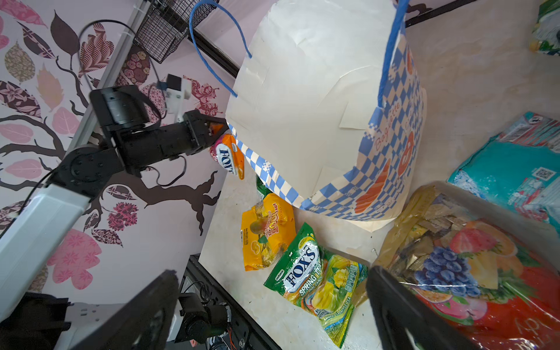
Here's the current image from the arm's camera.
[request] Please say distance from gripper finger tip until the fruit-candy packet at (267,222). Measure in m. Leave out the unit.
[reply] 0.38
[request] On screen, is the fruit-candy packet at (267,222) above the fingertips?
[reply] yes
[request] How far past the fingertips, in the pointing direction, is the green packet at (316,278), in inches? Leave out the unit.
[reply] 7
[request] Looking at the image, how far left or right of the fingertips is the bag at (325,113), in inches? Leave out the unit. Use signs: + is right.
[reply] 5
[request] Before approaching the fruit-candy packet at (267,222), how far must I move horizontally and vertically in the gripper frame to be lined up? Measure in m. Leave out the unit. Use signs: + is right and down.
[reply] [-0.02, 0.23]
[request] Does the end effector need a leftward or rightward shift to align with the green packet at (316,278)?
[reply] right
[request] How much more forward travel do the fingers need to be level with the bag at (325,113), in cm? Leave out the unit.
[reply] 42
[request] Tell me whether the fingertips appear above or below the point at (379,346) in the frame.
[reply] above
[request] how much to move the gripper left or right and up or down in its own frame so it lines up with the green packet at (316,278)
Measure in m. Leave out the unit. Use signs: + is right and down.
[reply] [0.08, 0.26]
